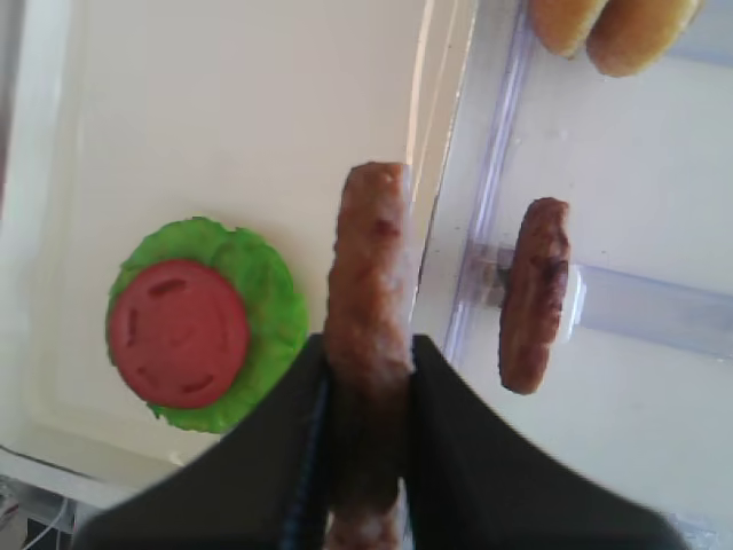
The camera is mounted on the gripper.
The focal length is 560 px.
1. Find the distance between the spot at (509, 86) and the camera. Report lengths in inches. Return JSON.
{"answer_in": 12.0}
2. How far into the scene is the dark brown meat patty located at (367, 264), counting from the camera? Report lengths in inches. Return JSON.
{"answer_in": 4.0}
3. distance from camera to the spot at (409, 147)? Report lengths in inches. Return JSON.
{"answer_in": 12.4}
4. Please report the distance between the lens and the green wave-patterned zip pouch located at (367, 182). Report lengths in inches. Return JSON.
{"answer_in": null}
